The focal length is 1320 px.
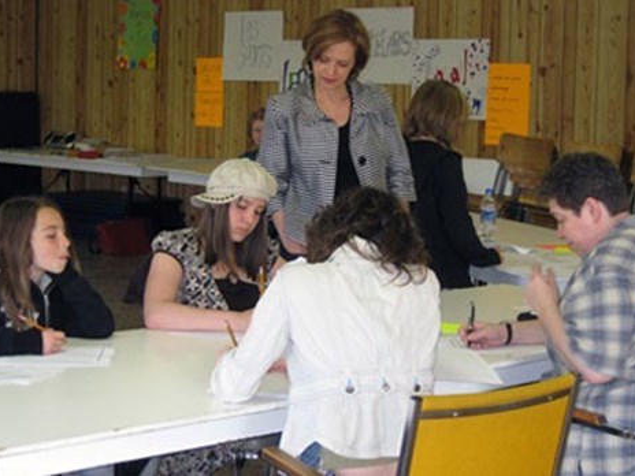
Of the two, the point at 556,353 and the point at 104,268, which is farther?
the point at 104,268

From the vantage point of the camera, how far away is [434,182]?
4.84 meters

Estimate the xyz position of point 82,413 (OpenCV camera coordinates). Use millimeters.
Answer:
(-483, 362, 2724)

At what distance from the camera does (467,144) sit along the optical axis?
8562 millimetres

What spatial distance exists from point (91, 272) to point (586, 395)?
6.62m

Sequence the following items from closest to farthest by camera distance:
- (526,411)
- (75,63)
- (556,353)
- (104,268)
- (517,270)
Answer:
(526,411), (556,353), (517,270), (104,268), (75,63)

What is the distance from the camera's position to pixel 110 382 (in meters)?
3.01

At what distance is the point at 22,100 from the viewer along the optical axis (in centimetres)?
1210

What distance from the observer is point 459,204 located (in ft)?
15.9

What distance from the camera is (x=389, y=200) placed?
288cm

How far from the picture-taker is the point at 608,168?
3.08m

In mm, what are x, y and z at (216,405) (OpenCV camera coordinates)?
(-215, 359, 2829)

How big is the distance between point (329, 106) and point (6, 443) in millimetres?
2263

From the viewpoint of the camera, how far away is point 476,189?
27.7 ft

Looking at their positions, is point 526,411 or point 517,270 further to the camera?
point 517,270

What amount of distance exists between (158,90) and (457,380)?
8.28m

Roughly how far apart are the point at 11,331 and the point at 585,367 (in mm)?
1370

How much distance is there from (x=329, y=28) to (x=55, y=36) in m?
8.44

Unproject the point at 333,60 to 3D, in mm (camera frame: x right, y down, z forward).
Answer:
(51, -575, 4270)

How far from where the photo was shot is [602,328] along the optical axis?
294 centimetres

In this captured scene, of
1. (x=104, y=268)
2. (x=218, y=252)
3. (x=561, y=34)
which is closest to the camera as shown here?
(x=218, y=252)

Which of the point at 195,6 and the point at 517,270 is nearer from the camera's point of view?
the point at 517,270

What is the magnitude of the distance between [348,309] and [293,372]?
0.62 feet
